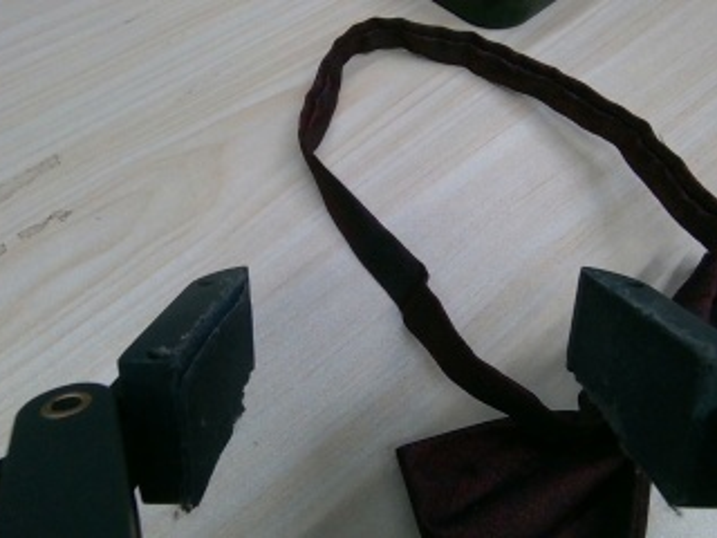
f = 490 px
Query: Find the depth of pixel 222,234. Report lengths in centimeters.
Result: Approx. 16.4 centimeters.
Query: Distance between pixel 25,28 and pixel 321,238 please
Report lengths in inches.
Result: Approx. 7.1 inches.
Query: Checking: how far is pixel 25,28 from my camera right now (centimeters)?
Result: Approx. 22.1 centimeters.
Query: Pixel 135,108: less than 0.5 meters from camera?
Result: Yep.
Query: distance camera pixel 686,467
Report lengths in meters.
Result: Approx. 0.066 meters.
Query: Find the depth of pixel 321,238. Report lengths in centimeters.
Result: Approx. 16.1 centimeters.
